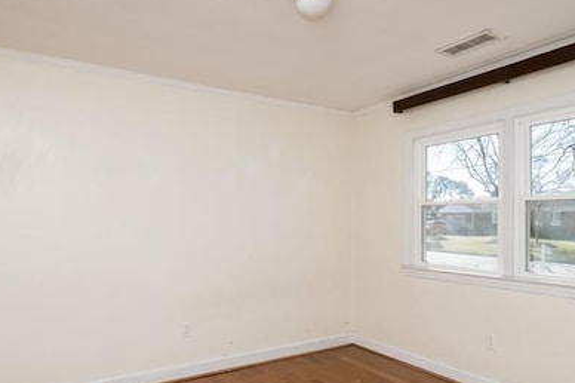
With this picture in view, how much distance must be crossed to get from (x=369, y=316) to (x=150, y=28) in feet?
11.3

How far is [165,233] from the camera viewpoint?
3.48 m

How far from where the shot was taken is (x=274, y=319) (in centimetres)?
405

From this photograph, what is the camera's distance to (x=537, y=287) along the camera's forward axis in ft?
10.0

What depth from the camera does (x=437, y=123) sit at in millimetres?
3907

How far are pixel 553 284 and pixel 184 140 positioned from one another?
10.3 ft

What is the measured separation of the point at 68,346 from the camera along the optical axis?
296 cm

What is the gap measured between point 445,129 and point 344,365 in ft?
7.90

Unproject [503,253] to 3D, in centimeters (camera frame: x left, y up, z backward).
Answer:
(-173, -51, -332)

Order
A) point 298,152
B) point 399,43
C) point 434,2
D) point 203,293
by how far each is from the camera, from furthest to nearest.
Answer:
point 298,152
point 203,293
point 399,43
point 434,2

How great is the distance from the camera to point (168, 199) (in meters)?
3.52

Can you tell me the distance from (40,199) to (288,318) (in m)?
2.54

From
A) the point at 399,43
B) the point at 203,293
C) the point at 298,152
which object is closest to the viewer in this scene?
the point at 399,43

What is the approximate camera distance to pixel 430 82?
12.6 ft

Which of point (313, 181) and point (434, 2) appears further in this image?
point (313, 181)

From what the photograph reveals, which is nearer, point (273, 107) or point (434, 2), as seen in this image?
point (434, 2)

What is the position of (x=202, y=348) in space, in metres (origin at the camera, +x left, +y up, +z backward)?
(0.79, -1.45, -3.56)

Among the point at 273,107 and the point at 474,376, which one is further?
the point at 273,107

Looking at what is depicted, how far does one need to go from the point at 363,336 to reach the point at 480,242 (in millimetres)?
1661

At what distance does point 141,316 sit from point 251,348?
3.80 feet

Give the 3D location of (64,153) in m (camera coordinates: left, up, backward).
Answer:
(1.73, 0.28, -3.09)

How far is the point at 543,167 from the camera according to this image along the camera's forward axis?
10.5 feet

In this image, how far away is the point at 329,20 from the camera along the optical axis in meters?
2.67
